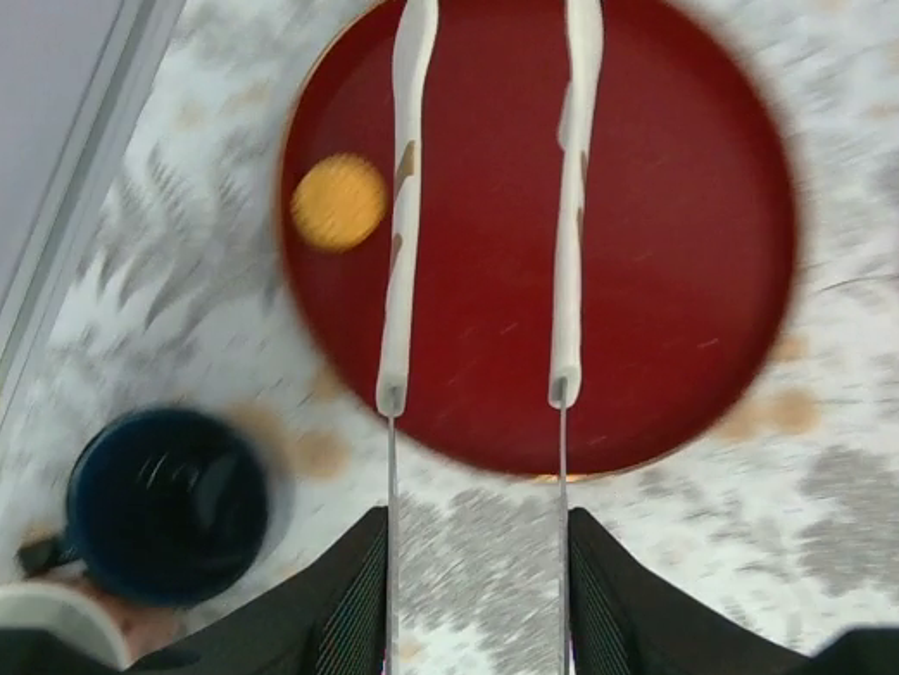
Q: What's the left-right separation from the fingertips to the red tray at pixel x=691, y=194? Reply in plain English.
A: Best guess: 12.0cm to the right.
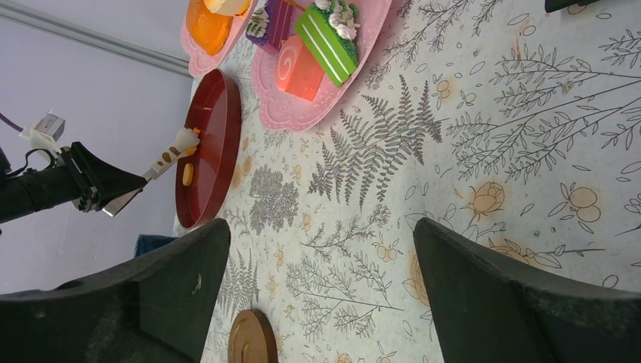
Q: What's the left-right separation from the fingertips to the orange pastry at pixel x=208, y=24? Reply in plain English.
A: Best guess: 10.1cm to the left.
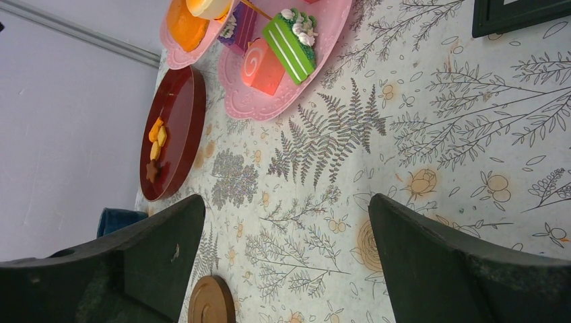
Q: What's the left-right separation from the fingertips to the orange pastry at pixel x=187, y=26? Reply in plain English.
A: Best guess: 10.4cm to the left.
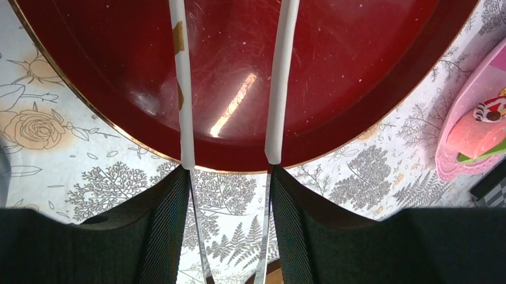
Q: What's the left-right separation from the fingertips to the pink roll? Reply in plain English.
A: Best guess: 29.0cm to the right.
